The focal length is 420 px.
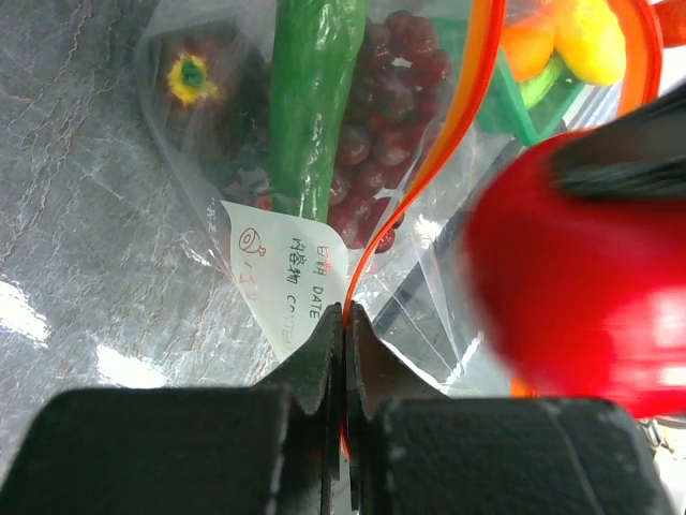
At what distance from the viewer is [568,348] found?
0.097 metres

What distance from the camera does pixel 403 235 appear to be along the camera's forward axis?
1.312 ft

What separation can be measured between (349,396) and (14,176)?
25.4 cm

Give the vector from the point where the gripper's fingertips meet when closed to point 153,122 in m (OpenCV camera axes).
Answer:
(-0.120, -0.103, 0.111)

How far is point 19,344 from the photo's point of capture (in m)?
0.246

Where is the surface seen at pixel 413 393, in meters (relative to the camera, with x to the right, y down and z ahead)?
(0.012, 0.025, 0.077)

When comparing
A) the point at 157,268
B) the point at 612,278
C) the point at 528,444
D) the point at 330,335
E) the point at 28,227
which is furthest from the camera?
the point at 157,268

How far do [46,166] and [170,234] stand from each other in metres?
0.078

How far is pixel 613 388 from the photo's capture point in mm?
98

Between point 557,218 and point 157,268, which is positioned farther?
point 157,268

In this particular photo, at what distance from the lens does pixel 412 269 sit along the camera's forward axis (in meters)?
0.414

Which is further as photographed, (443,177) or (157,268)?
(443,177)

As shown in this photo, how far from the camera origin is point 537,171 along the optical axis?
107 mm

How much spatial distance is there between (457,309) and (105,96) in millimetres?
371

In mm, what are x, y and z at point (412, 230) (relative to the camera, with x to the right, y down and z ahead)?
(60, -28, 405)

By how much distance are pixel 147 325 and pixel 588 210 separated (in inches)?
10.85

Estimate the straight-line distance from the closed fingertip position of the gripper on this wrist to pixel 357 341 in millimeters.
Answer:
43

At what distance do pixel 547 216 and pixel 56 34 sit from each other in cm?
27.3

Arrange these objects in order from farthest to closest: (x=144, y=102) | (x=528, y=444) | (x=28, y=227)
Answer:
(x=144, y=102), (x=28, y=227), (x=528, y=444)

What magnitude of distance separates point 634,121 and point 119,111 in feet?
0.874

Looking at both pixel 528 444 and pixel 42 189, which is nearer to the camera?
pixel 528 444

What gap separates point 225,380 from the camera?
32.3cm

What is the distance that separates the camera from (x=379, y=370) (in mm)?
89

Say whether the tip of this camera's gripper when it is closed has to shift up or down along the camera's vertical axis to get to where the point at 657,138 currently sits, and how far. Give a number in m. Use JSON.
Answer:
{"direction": "up", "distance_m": 0.044}

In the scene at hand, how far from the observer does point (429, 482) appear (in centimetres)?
3.0

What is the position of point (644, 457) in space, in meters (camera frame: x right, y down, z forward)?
(0.022, 0.015, 0.031)

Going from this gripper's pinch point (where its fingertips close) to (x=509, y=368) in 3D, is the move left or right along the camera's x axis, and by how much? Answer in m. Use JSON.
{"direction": "right", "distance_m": 0.046}
